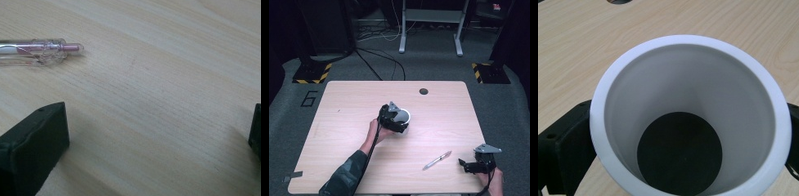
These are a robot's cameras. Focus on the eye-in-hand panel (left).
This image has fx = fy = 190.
1. I'd like to know the distance between the spot at x=235, y=118 and the pen seen at x=20, y=51. [centimetres] Number only.
12.9
2. Camera-to-spot at x=243, y=24 range (centimetres)? Number only.
13.2
3. Kindly provide the distance between the spot at x=25, y=81 and the spot at x=26, y=66. [centimetres] Number only.
1.1
